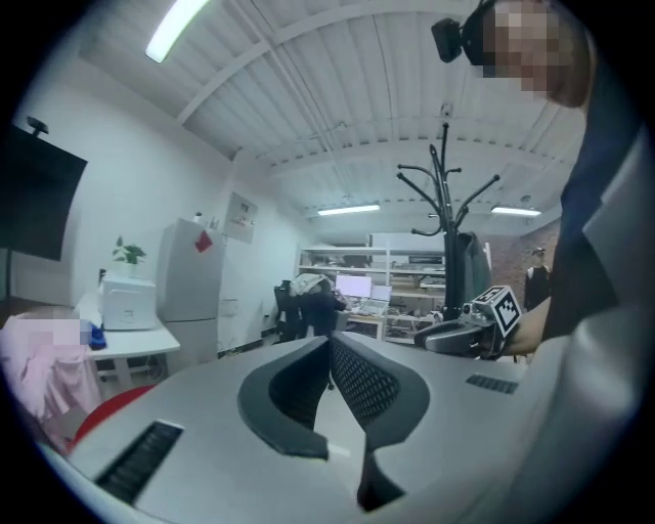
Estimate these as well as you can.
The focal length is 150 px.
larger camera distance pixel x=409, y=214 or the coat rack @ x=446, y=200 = pixel x=409, y=214
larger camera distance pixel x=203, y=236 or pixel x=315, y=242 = pixel x=315, y=242
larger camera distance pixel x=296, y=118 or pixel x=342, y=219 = pixel x=342, y=219
